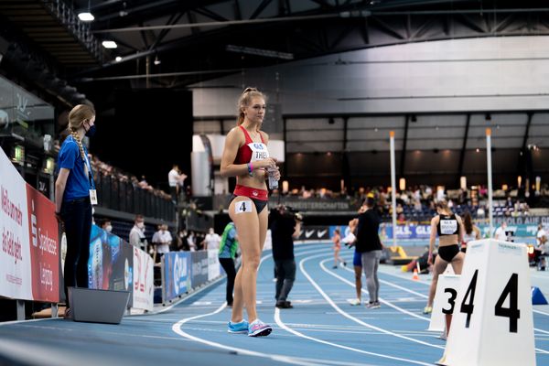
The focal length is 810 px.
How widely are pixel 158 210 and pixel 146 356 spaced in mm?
29145

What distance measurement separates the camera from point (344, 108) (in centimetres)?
5503

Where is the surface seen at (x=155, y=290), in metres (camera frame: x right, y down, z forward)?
(-2.40, 2.16, 16.36)

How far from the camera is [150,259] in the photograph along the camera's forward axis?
47.8 ft

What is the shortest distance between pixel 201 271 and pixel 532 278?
363 inches

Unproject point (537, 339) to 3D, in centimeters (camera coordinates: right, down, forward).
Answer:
(255, 152, 789)

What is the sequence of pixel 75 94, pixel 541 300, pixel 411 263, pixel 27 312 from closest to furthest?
pixel 27 312
pixel 541 300
pixel 411 263
pixel 75 94

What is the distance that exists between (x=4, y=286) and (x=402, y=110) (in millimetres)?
50749

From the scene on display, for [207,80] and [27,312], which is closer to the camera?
[27,312]

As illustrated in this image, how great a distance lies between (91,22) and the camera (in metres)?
32.4

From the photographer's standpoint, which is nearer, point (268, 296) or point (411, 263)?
point (268, 296)

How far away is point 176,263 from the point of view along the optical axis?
58.0 ft

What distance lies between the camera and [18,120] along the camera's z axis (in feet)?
47.0

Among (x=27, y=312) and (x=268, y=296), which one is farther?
(x=268, y=296)

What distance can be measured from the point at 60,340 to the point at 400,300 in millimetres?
12628

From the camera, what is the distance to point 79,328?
4.71 meters

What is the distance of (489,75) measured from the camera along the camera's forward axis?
5416 cm

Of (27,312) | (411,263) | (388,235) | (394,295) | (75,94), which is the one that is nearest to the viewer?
(27,312)

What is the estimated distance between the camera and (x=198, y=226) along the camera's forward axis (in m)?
41.8

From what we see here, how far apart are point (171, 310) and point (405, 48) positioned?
138 feet

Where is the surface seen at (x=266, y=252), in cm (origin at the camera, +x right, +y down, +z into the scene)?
(-45, 396, 4666)

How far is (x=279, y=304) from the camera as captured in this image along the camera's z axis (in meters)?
14.1

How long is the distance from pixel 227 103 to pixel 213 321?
45058 millimetres
